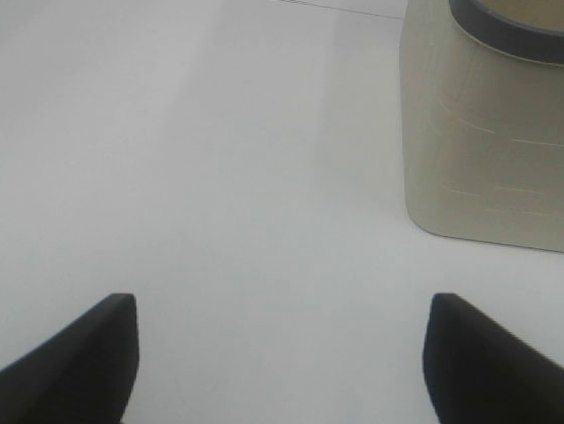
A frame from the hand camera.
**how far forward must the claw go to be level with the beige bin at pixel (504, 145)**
23.7 centimeters

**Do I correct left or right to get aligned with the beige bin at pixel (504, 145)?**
right

